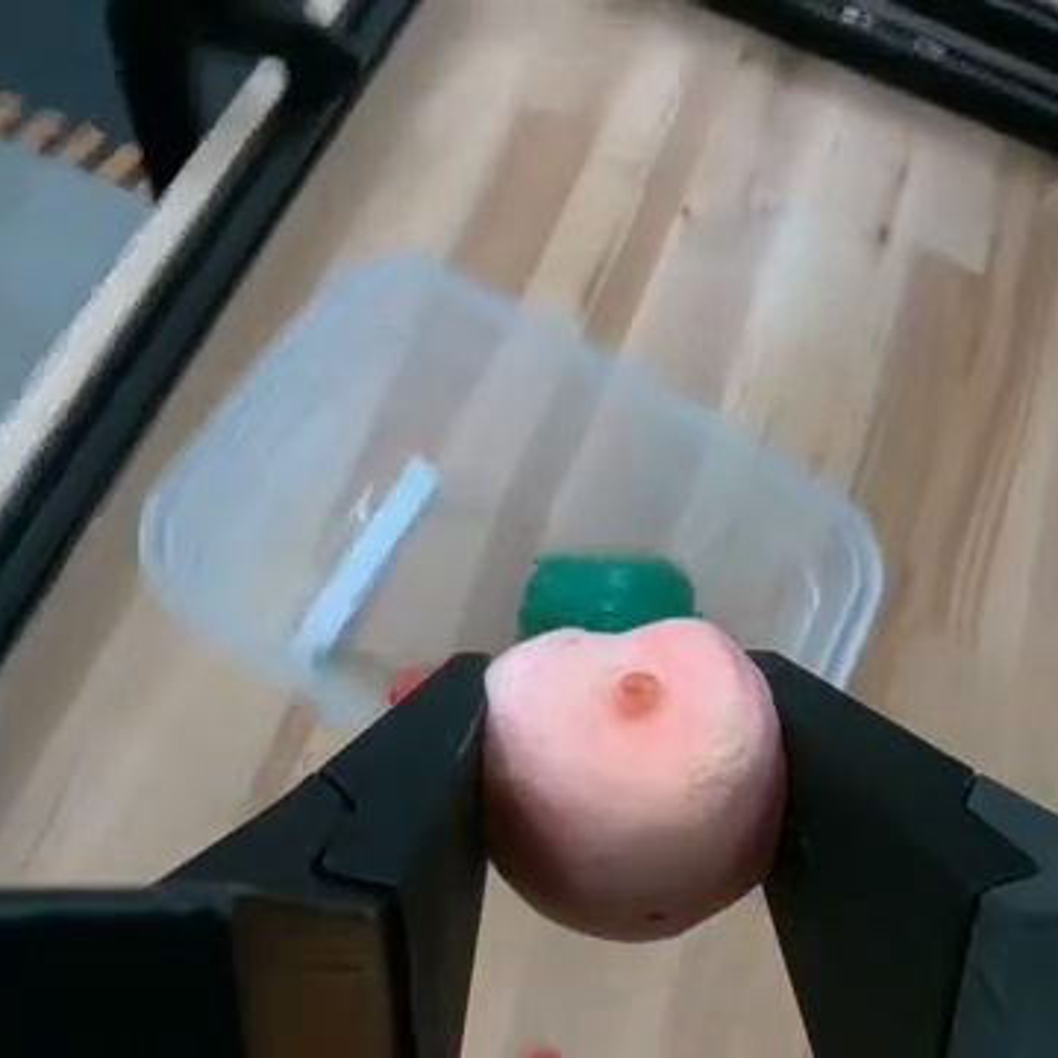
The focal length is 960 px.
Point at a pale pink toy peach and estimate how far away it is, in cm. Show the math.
Location: (633, 721)
Endpoints: (633, 633), (633, 938)
Apparent span = 938 − 633 = 305 px
Real span ≈ 2.9 cm
Distance = focal length × real span ÷ apparent span = 960 × 2.9 ÷ 305 = 9.1 cm
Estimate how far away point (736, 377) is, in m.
0.375
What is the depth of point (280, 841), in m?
0.063
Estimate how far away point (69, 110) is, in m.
1.419
